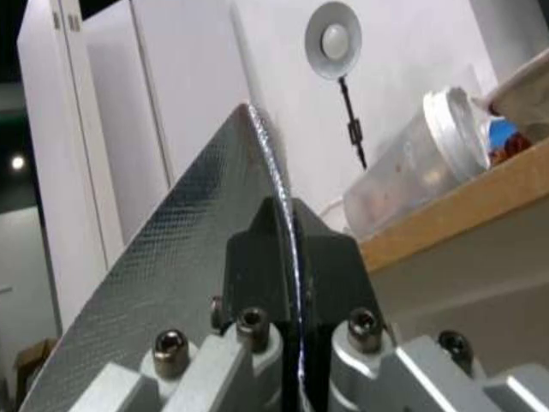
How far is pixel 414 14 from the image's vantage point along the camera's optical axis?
1078mm

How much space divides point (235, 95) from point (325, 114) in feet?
1.472

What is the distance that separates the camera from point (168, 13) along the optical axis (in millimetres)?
1616

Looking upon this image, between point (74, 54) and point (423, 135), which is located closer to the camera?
point (423, 135)

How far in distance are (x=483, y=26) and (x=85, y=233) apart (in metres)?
1.131

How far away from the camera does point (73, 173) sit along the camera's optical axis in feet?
4.101

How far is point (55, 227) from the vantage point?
1.427m

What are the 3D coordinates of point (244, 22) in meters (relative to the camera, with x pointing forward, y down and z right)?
(1.749, -0.576, -0.127)

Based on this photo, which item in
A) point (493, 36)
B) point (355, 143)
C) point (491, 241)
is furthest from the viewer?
point (355, 143)

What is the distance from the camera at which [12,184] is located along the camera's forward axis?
17.290ft

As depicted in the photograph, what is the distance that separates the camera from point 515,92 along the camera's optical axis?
16.45 inches

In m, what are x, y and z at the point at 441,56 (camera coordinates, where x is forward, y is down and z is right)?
(1.033, -0.272, 0.403)

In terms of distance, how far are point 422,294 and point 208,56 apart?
4.609 feet

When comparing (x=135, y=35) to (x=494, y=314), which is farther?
(x=135, y=35)

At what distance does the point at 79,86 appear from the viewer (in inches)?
49.86

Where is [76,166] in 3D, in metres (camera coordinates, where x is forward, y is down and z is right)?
(1.217, -0.088, -0.593)

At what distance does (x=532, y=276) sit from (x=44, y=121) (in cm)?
149.0

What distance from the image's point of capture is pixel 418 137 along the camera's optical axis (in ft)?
1.412

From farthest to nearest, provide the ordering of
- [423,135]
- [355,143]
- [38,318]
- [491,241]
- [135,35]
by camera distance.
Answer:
[38,318], [135,35], [355,143], [423,135], [491,241]

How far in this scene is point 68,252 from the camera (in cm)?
135.0

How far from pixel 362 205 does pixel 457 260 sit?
118 mm

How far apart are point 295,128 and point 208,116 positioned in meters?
0.341

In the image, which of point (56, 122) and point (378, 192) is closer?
point (378, 192)
